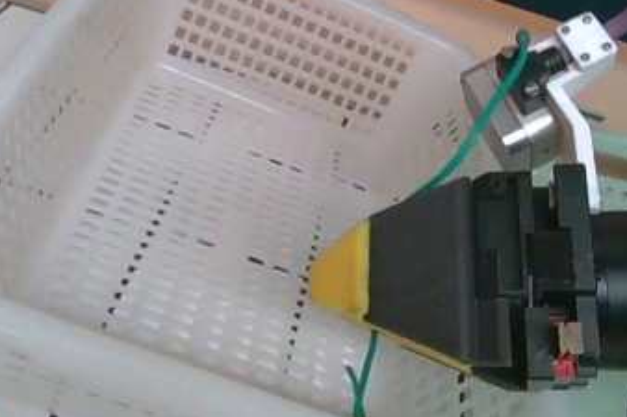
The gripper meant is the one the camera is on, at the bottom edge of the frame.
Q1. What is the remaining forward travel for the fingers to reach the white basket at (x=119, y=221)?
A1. 305 mm.

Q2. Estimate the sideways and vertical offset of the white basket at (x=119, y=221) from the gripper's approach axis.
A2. In the gripper frame, pointing the fingers straight at the white basket at (x=119, y=221) calls for a shift of 117 mm left and 173 mm down.

